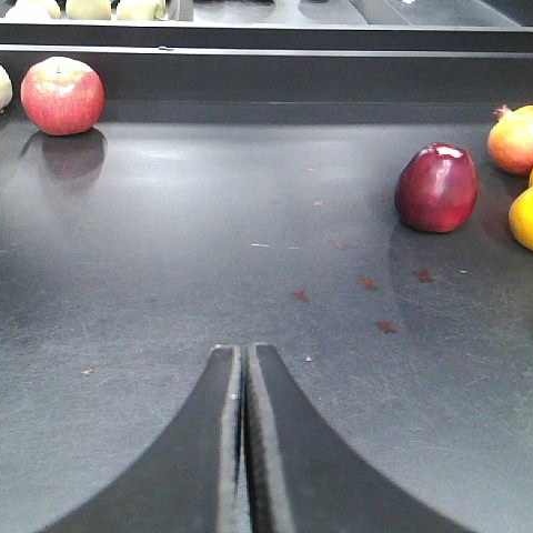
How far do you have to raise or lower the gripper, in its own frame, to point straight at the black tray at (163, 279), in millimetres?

down 131

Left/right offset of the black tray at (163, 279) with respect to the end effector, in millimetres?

left 64

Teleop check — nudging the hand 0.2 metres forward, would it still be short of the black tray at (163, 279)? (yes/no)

yes

